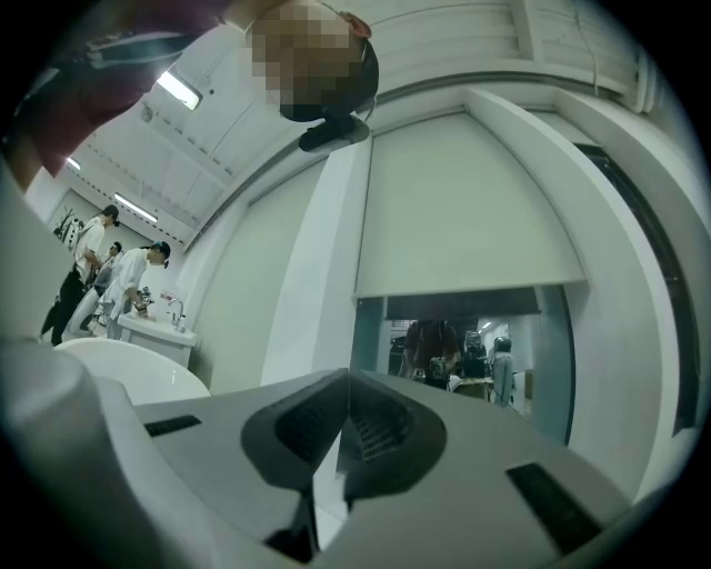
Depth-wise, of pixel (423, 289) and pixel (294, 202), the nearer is pixel (423, 289).
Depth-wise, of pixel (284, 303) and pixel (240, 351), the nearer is pixel (284, 303).
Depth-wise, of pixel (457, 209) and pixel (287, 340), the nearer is pixel (287, 340).
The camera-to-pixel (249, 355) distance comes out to 77 cm.
